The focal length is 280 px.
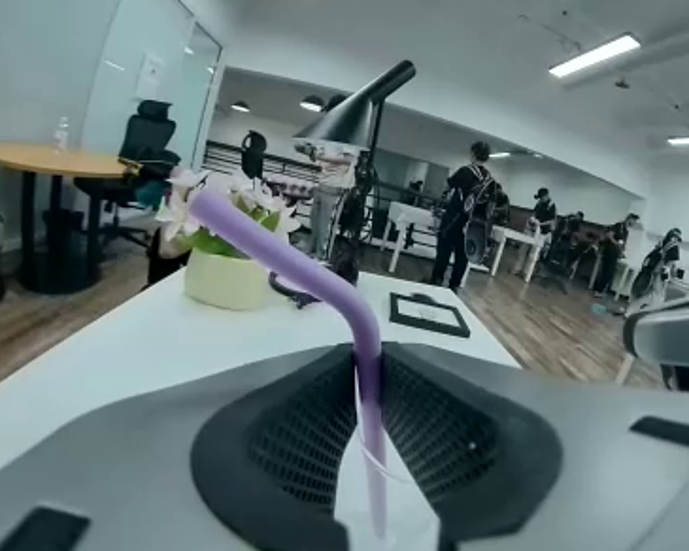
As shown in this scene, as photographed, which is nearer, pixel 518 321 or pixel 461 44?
pixel 518 321

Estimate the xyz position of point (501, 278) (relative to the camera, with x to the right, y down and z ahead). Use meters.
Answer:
(2.426, 0.123, 4.146)

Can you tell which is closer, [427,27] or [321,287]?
[321,287]

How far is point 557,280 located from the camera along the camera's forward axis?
4.482 m

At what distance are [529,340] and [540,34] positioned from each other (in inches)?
154.45

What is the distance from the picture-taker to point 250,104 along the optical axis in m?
4.118

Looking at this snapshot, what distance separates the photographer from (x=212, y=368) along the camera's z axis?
0.310 m

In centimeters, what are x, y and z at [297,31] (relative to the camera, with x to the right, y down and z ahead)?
(-72.3, -333.3, 301.3)

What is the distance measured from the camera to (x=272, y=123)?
4.305m

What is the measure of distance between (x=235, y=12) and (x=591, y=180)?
685.5cm

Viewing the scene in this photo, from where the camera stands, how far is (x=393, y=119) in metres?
3.974

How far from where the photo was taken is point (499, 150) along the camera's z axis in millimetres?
4200

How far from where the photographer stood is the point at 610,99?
9.790 ft

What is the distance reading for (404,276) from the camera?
3.287 m

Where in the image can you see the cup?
(387, 531)

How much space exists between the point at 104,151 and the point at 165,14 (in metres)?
1.479

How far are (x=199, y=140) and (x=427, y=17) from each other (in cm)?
371.2

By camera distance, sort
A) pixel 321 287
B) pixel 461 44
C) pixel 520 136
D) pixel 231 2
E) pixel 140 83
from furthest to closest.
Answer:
pixel 520 136 > pixel 461 44 > pixel 231 2 > pixel 140 83 > pixel 321 287

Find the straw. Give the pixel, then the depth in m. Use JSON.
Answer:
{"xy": [291, 274], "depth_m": 0.088}
